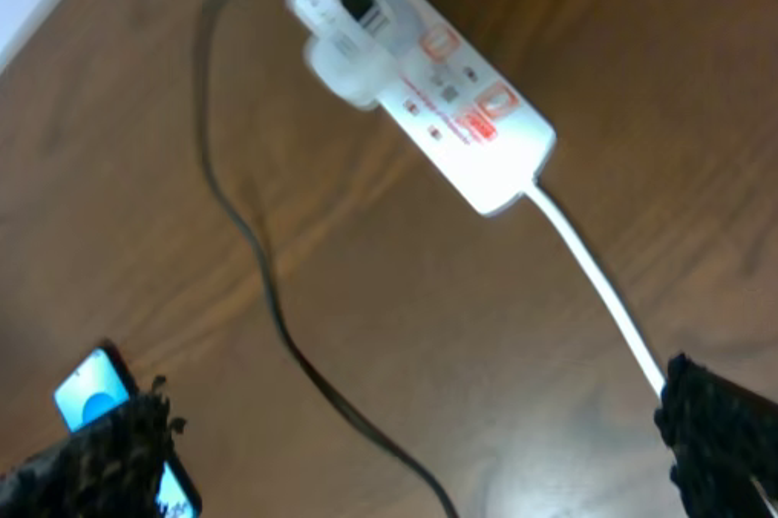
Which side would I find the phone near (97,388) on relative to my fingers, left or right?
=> Left
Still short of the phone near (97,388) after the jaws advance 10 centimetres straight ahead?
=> Yes
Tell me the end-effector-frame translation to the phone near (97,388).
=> Left by 24.1 centimetres; down by 20.3 centimetres; forward by 23.9 centimetres
